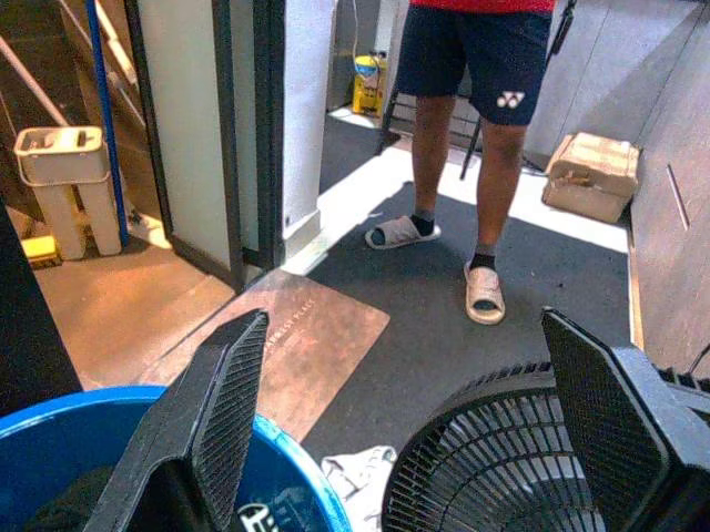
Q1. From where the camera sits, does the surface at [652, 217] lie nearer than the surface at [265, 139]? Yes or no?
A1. No.

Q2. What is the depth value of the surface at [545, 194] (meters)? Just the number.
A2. 1.672

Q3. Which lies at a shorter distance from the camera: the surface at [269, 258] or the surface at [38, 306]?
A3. surface at [38, 306]

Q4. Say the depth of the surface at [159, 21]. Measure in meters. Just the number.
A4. 0.897

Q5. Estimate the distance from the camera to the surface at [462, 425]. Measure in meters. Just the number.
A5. 0.338

